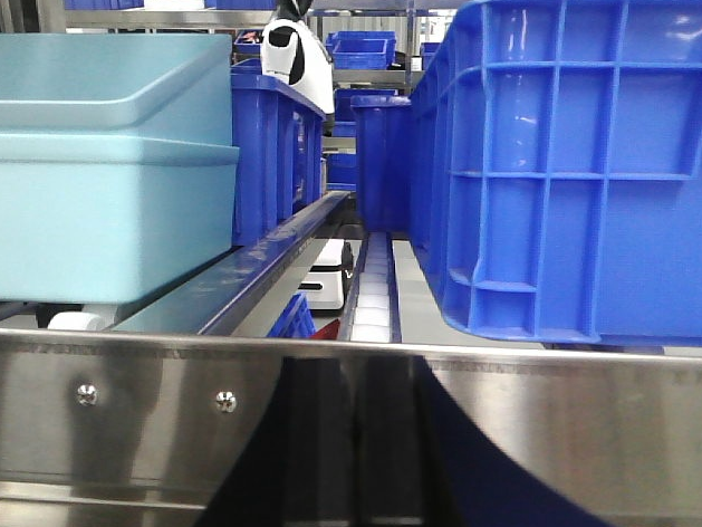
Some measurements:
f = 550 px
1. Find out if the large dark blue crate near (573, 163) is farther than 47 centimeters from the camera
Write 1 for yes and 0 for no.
0
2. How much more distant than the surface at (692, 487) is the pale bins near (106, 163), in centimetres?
roughly 9 centimeters
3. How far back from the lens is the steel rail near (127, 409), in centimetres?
roughly 23 centimeters
